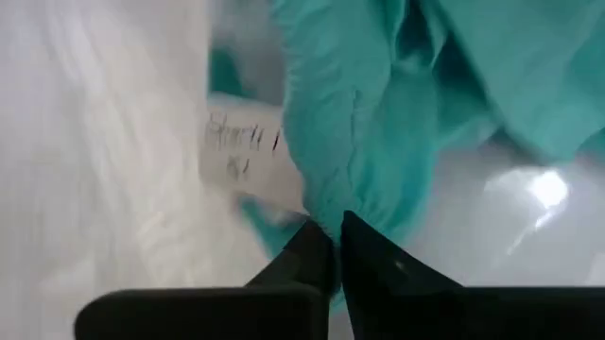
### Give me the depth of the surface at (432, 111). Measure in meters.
About 0.159m.

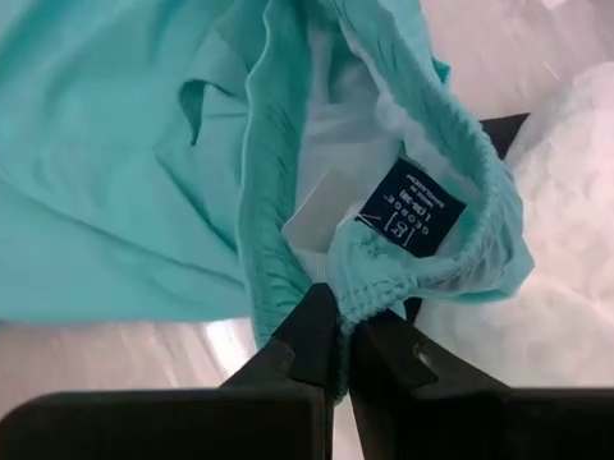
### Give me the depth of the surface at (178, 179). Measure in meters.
About 0.294m.

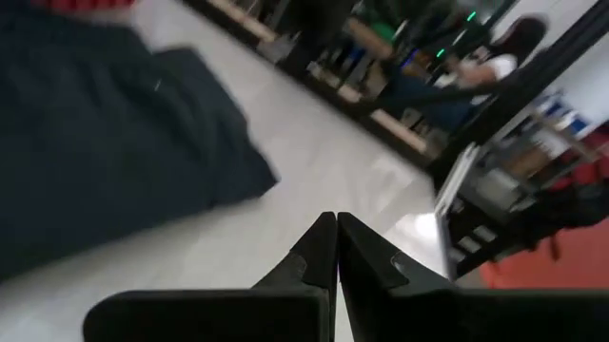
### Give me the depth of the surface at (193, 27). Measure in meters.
About 0.570m.

